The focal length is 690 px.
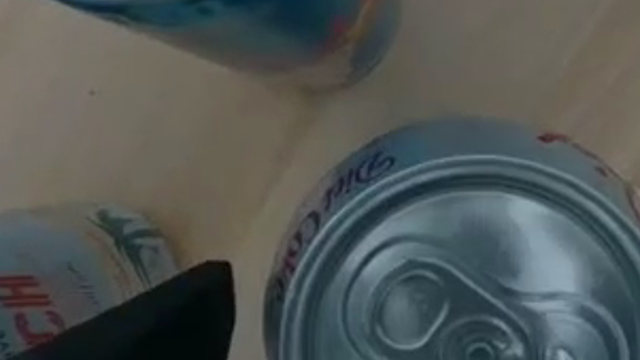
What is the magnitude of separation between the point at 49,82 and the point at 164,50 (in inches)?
1.45

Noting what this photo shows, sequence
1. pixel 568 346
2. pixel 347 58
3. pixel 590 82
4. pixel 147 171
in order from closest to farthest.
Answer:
pixel 568 346, pixel 347 58, pixel 590 82, pixel 147 171

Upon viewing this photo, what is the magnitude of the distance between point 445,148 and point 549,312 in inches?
1.04

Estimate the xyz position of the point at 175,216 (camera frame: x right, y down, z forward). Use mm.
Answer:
(-44, 11, 223)

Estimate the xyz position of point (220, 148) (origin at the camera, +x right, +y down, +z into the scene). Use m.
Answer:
(-0.030, -0.010, 0.220)

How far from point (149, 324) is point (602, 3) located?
171 mm

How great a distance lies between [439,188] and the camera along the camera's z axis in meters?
0.091

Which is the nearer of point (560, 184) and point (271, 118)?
point (560, 184)

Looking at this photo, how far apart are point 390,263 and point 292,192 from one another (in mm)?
126

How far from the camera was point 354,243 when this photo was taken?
9.3 centimetres

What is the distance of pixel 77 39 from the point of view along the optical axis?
8.81 inches

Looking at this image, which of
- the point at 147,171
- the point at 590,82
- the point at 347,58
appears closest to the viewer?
the point at 347,58

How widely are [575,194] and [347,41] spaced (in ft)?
0.248

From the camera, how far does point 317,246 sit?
0.095 m

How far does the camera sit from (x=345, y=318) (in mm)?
94

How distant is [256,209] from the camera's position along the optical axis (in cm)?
21.9

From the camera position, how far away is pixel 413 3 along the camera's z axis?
0.209 meters

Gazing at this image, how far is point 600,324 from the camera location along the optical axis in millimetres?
88

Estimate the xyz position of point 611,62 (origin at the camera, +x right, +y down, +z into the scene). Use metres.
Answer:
(0.089, -0.036, 0.200)

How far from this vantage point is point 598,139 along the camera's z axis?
201 millimetres

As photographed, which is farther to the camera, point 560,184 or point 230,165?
point 230,165

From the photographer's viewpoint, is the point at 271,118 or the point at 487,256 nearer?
the point at 487,256
